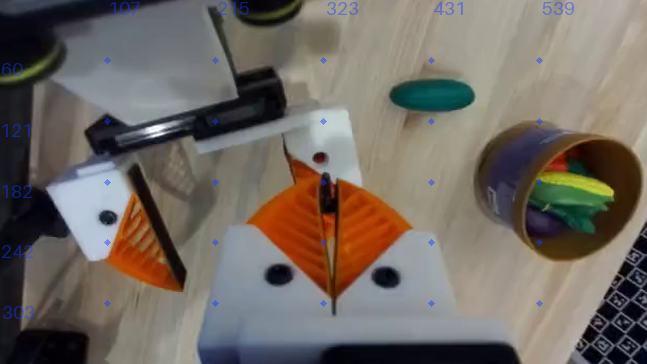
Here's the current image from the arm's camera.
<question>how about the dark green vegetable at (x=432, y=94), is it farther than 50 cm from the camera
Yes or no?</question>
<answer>No.</answer>
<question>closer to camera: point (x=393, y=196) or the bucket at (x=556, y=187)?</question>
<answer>The bucket at (x=556, y=187).</answer>
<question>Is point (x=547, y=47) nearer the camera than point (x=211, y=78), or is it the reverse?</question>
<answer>Point (x=211, y=78).</answer>
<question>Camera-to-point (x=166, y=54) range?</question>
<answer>13.9 cm.</answer>
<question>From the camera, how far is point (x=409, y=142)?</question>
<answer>44.2 cm.</answer>
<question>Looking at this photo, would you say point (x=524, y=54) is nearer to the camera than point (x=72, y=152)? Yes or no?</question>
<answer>No.</answer>
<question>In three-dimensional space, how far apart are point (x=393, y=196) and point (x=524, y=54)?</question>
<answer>21.7 cm.</answer>
